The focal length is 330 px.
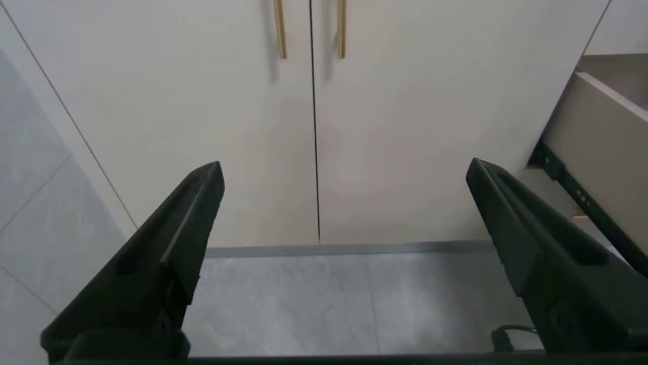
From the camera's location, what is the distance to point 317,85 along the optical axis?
51.8 centimetres

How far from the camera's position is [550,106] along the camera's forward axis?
1.791ft

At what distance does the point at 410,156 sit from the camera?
0.615m

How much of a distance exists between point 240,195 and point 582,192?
0.602m

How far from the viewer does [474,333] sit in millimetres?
740

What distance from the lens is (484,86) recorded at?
0.521 metres

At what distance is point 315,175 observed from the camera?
644 millimetres

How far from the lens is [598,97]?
1.592 feet

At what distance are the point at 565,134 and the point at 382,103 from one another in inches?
12.53

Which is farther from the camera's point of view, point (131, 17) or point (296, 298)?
point (296, 298)

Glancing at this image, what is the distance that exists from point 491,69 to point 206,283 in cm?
77.8

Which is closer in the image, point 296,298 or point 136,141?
point 136,141

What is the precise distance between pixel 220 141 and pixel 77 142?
25.6cm

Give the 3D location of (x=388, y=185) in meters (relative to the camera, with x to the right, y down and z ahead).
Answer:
(0.134, -0.002, 0.663)

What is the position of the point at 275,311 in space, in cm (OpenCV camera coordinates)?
(-10.8, 30.1, 78.8)

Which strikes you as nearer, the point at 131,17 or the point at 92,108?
the point at 131,17

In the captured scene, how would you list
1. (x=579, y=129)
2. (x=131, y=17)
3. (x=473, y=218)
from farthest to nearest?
(x=473, y=218) → (x=579, y=129) → (x=131, y=17)

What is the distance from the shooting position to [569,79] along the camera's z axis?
51.5 centimetres

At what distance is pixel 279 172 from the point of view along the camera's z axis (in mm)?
637

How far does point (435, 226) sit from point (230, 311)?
52.3cm

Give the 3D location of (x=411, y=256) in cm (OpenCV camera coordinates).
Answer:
(24.1, 18.7, 88.1)

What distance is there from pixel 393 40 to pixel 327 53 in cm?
9.6

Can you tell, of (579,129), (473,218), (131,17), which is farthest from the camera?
(473,218)
